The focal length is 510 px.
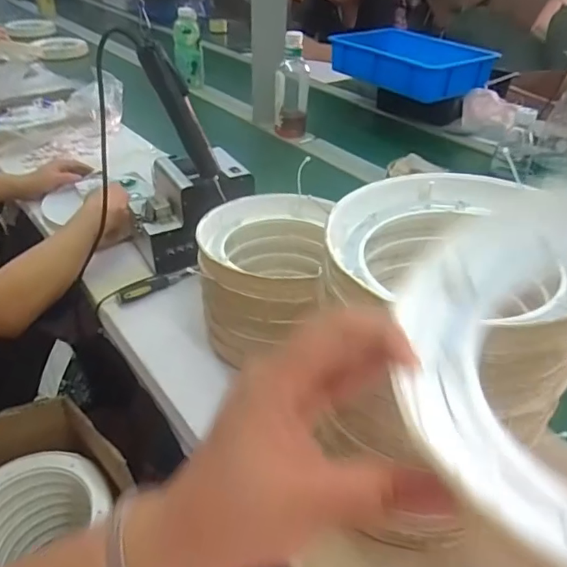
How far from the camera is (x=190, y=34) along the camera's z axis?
56.00 inches

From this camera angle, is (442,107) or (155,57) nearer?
(155,57)

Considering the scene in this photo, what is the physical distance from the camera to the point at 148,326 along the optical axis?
2.510 feet

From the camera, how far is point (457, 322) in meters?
0.234

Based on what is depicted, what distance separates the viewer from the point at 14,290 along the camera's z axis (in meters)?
0.686

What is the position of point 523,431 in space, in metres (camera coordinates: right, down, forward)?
(0.184, 0.114, 0.394)

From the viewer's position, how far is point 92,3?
8.112ft

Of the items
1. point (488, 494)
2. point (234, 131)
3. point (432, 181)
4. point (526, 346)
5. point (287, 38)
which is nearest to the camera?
point (488, 494)

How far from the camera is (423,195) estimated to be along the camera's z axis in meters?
0.481

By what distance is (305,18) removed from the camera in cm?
179.1

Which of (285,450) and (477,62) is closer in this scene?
(285,450)

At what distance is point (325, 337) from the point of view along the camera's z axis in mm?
193

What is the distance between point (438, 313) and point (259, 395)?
3.86 inches

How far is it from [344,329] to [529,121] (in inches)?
30.62

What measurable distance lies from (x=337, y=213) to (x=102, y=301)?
1.493 ft

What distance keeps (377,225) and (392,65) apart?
0.979 m

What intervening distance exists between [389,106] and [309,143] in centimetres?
33.6

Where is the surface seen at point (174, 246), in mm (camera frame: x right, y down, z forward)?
(-168, -58, 794)

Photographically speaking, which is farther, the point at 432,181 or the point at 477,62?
the point at 477,62

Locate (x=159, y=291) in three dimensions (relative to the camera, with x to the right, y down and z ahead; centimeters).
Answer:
(-19.0, 1.2, 78.6)

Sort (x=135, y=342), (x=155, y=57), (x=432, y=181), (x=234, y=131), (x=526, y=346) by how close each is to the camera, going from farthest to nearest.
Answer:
(x=234, y=131) > (x=135, y=342) > (x=155, y=57) > (x=432, y=181) > (x=526, y=346)

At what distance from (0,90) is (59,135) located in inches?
12.25

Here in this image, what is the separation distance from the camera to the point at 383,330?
0.193 metres
